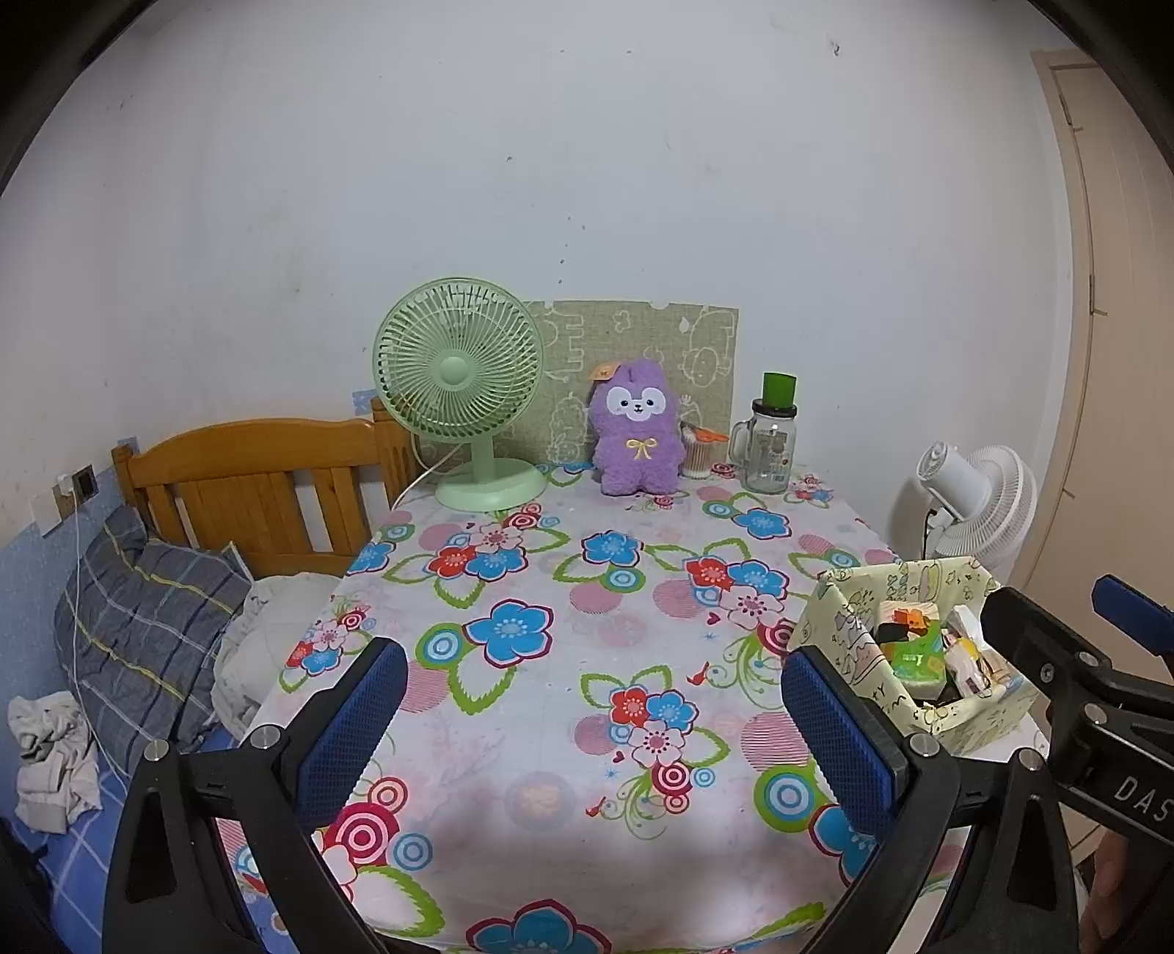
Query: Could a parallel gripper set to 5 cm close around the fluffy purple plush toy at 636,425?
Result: No.
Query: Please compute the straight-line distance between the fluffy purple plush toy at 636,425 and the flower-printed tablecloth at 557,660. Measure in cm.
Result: 39.1 cm.
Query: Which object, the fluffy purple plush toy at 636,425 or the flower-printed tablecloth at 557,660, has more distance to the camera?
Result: The fluffy purple plush toy.
